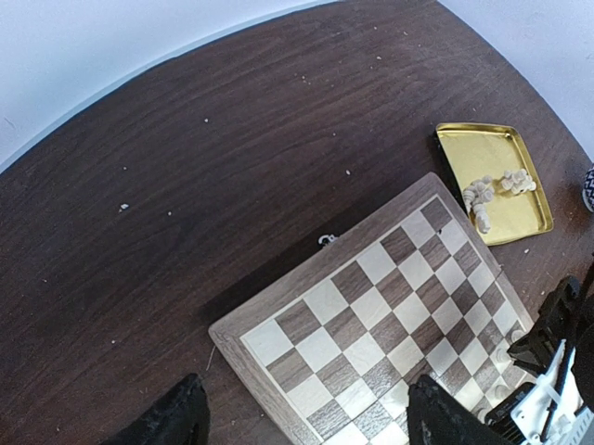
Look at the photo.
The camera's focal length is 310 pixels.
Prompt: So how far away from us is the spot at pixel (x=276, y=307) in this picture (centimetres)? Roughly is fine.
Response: Its depth is about 26 centimetres.

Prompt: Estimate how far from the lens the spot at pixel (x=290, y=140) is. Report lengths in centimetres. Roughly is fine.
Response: Looks like 35 centimetres.

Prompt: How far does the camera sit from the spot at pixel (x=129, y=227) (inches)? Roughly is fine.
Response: 12 inches or so.

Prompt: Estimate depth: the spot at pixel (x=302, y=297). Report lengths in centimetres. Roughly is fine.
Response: That's 27 centimetres.

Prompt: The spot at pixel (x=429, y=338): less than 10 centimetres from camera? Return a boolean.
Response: false

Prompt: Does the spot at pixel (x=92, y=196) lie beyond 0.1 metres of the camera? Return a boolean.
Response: true

